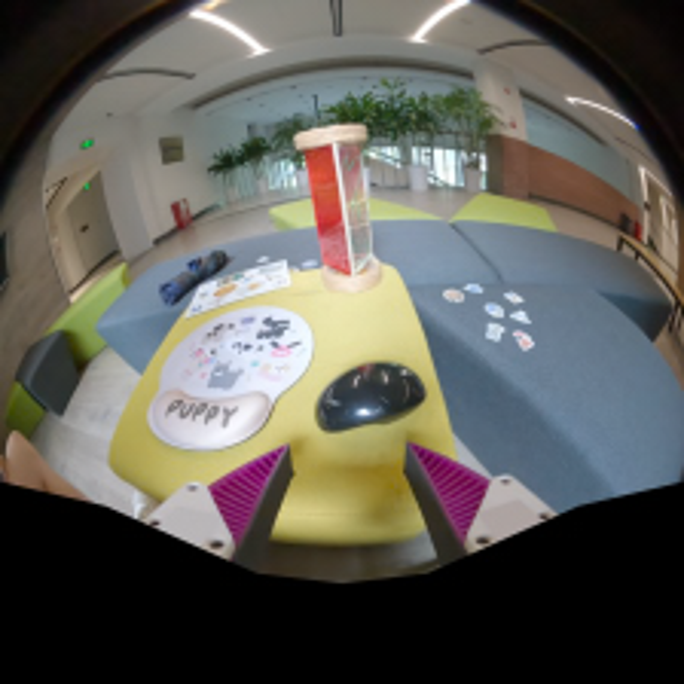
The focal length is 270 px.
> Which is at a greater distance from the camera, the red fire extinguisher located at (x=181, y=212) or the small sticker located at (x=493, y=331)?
The red fire extinguisher
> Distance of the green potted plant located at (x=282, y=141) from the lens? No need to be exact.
4.61 meters
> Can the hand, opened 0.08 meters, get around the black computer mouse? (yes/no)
Yes
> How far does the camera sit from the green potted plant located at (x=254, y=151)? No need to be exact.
4.73 meters
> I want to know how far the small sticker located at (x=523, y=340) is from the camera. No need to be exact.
0.34 meters
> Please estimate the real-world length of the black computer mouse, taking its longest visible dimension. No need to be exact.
0.09 meters
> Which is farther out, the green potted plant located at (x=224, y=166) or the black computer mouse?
The green potted plant
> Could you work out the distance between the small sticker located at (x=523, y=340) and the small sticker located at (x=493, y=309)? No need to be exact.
0.08 meters
